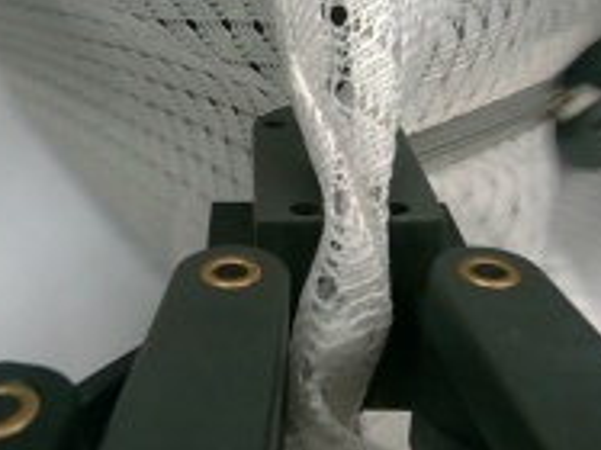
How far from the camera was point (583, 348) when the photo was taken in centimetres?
6.5

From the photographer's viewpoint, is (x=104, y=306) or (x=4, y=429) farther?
(x=104, y=306)

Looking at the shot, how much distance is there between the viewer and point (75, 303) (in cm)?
17.5

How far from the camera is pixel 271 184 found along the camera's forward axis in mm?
92

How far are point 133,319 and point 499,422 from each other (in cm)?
12.8

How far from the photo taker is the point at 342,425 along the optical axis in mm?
88

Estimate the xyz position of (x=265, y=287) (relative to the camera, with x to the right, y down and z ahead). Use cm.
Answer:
(-0.4, 0.7, 7.5)

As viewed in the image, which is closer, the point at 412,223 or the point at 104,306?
the point at 412,223

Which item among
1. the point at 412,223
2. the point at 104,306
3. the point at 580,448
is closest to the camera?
the point at 580,448

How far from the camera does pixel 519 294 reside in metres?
0.074

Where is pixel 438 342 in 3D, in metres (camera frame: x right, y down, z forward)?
(0.014, 0.012, 0.074)

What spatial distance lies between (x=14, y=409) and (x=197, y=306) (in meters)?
0.020

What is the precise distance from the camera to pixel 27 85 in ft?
0.638

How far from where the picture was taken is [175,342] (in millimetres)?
66

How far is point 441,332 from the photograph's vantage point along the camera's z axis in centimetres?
7.4

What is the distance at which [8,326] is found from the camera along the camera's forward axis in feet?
0.551

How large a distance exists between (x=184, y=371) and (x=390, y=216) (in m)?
0.035

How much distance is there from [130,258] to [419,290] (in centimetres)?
11.4

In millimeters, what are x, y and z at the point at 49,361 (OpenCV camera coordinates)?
(-60, 32, 165)

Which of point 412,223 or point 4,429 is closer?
point 4,429

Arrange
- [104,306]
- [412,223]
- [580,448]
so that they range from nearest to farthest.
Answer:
[580,448], [412,223], [104,306]
